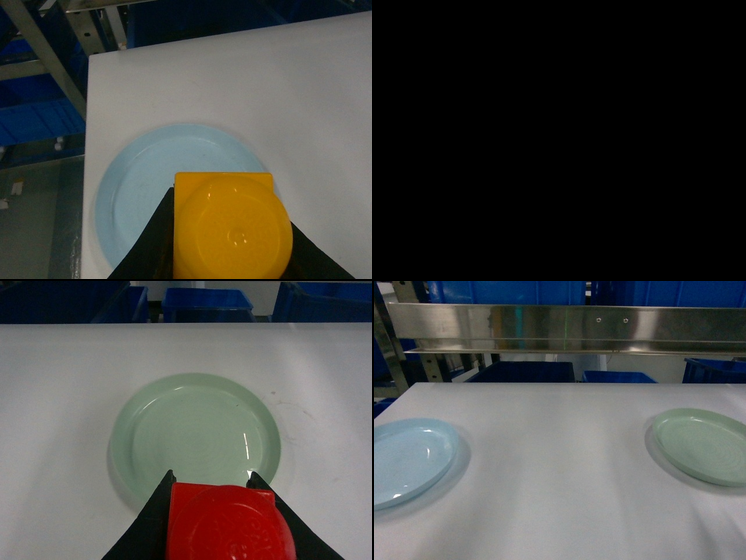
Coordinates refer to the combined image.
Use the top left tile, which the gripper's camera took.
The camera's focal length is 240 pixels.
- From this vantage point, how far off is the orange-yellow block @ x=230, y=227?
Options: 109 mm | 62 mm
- 62 mm
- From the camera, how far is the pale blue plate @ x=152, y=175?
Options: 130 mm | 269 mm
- 269 mm
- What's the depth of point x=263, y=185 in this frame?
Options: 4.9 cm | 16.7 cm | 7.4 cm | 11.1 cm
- 7.4 cm
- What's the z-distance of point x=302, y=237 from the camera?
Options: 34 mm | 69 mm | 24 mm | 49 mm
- 69 mm
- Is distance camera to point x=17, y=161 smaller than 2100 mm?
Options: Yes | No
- Yes
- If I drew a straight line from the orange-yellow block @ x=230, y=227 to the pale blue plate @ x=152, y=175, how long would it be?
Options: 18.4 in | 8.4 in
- 8.4 in
